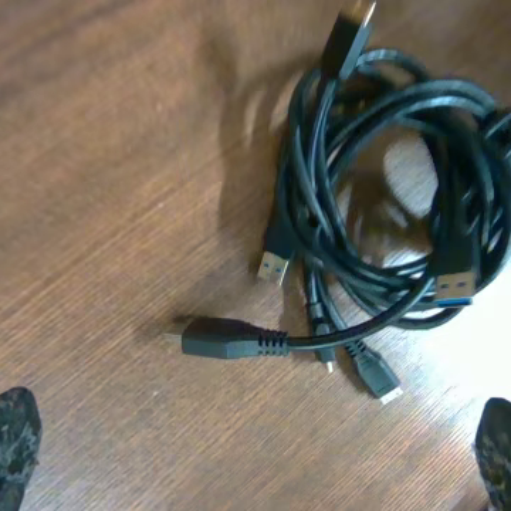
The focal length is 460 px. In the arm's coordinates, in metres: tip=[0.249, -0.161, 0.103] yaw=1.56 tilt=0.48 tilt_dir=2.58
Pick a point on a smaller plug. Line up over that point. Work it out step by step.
Smaller plug: pixel (215, 338)
Going straight down, the gripper lands at: (200, 323)
Offset right in the picture ≈ 0.005 m
Offset up in the picture ≈ -0.005 m
Picture right, in the arm's axes = (cos(yaw), sin(yaw)) = (cos(1.56), sin(1.56)) = (0.011, 1.000)
Picture up, in the arm's axes = (-sin(yaw), cos(yaw)) = (-1.000, 0.011)
Move = offset right × picture right + offset up × picture up = 0.005 × (0.011, 1.000) + (-0.005) × (-1.000, 0.011) = (0.005, 0.005) m
Target = tip + move = (0.249, -0.161) + (0.005, 0.005) = (0.254, -0.156) m
Distance to move = √(0.005² + 0.005²) = 0.007 m
Lined up before the move (within 0.02 m)? 0.007 < 0.02, so yes
